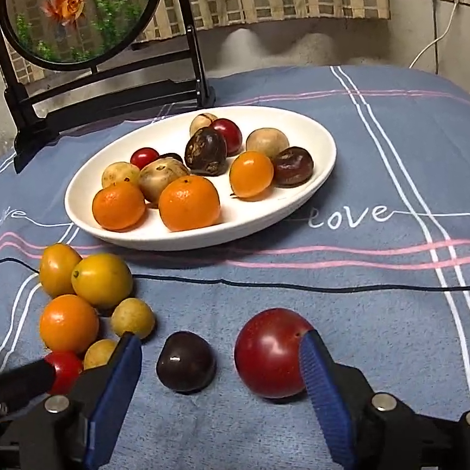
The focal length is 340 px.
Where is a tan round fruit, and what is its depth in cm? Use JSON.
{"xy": [131, 316], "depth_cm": 18.5}
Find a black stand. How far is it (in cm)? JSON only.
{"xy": [37, 132], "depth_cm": 52.9}
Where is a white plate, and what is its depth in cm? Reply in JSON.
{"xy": [167, 137], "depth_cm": 38.6}
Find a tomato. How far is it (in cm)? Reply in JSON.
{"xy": [267, 343], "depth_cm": 13.9}
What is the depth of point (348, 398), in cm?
7.9
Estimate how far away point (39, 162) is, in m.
0.48
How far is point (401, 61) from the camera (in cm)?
86.3
